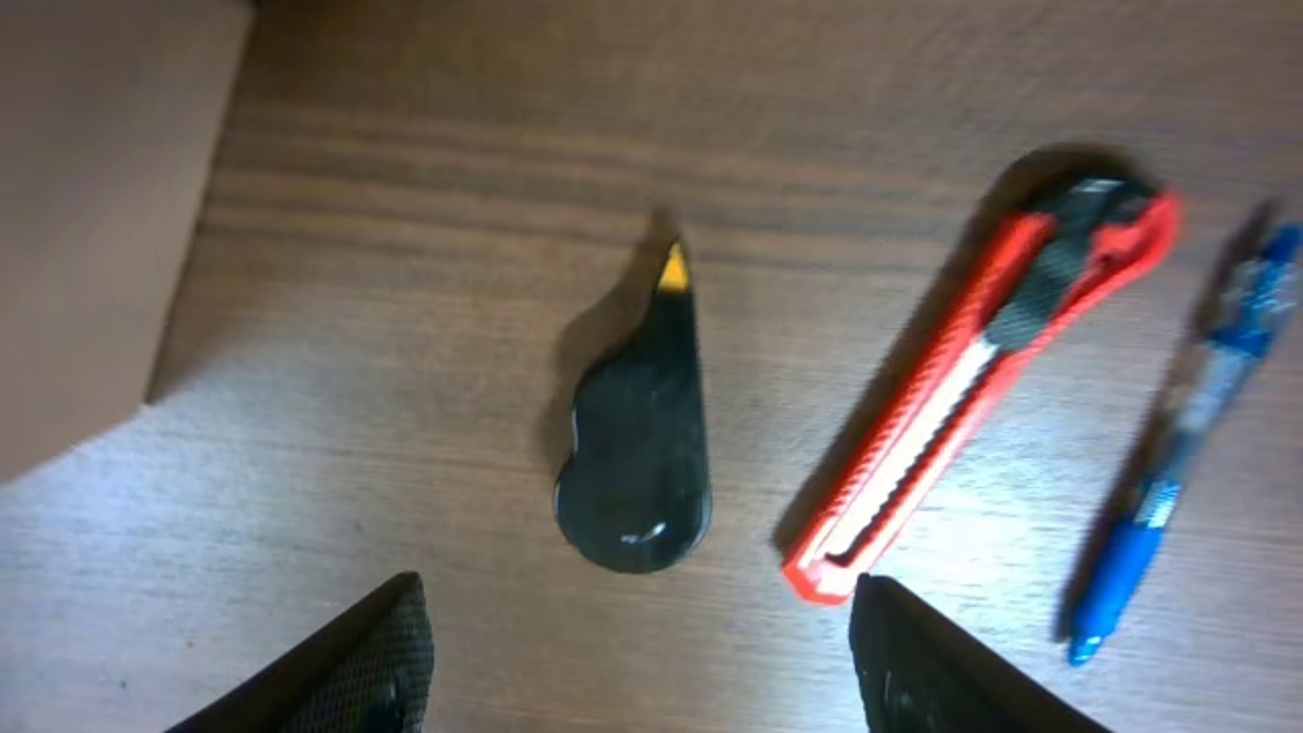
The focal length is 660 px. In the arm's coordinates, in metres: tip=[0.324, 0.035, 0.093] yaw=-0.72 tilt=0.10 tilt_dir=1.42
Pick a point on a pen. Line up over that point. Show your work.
Pen: at (1224, 357)
Where the gripper would land: (664, 379)
Gap right in the picture ≈ 0.149 m
Gap up in the picture ≈ 0.007 m
Picture right, in the arm's axes = (cos(yaw), sin(yaw)) = (cos(-0.72), sin(-0.72)) = (0.752, -0.659)
Picture up, in the arm's axes = (-sin(yaw), cos(yaw)) = (0.659, 0.752)
Move = gap right × picture right + gap up × picture up = 0.149 × (0.752, -0.659) + 0.007 × (0.659, 0.752) = (0.117, -0.093) m
New position = tip + move = (0.324, 0.035) + (0.117, -0.093) = (0.441, -0.058) m
Distance to move = √(0.117² + (-0.093)²) = 0.149 m
Already lined up (within 0.02 m)? 0.149 ≥ 0.02, so no
